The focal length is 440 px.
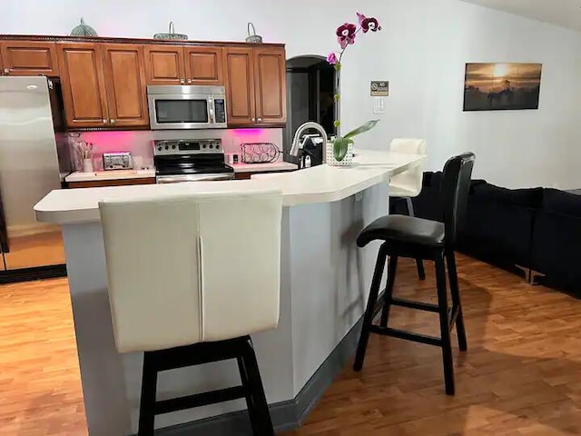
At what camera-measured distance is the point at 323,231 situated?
205 cm

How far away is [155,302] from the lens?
126cm

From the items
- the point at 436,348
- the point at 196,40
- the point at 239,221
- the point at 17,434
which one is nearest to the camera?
the point at 239,221

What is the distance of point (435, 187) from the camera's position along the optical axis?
4.48m

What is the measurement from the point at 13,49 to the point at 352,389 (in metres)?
3.99

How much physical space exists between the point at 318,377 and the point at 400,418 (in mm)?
413

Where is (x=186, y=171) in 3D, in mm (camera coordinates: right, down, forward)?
(-1052, -473, 4422)

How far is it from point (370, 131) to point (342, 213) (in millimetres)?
3531

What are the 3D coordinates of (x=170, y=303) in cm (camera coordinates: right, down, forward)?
(-35, 25, 127)

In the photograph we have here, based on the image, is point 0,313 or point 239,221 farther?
point 0,313

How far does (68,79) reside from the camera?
13.3 feet

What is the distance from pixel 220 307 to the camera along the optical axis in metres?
1.32

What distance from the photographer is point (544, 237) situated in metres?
3.36

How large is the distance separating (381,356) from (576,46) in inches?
243

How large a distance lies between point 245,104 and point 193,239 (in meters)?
3.60

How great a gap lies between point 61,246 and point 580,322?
420 centimetres

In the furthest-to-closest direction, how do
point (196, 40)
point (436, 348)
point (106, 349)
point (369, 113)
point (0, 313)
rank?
point (369, 113) → point (196, 40) → point (0, 313) → point (436, 348) → point (106, 349)

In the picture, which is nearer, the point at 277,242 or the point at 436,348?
the point at 277,242

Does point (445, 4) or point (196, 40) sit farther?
point (445, 4)

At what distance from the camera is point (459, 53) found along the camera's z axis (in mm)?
5723

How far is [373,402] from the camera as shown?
6.84ft

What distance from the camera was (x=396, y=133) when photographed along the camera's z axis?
568 cm

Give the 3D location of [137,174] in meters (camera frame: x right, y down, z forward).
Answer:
(-1.49, -0.42, 4.25)
